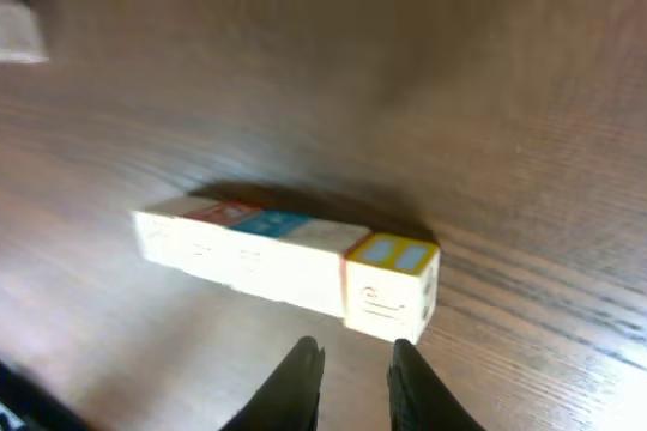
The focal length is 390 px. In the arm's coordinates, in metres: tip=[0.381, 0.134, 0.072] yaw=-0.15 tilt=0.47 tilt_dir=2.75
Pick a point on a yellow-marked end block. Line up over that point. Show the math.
Yellow-marked end block: pixel (392, 263)
Where the gripper would land: (420, 267)
Gap right in the picture ≈ -0.011 m
Gap up in the picture ≈ -0.001 m
Picture right, in the arm's axes = (cos(yaw), sin(yaw)) = (cos(-0.15), sin(-0.15)) = (0.989, -0.149)
Picture up, in the arm's axes = (-sin(yaw), cos(yaw)) = (0.149, 0.989)
Move = gap right × picture right + gap up × picture up = -0.011 × (0.989, -0.149) + (-0.001) × (0.149, 0.989) = (-0.011, 0.001) m
Target = tip + move = (0.381, 0.134) + (-0.011, 0.001) = (0.370, 0.135) m
Distance to move = √((-0.011)² + 0.001²) = 0.011 m
Lined up already (within 0.02 m)? 0.011 < 0.02, so yes
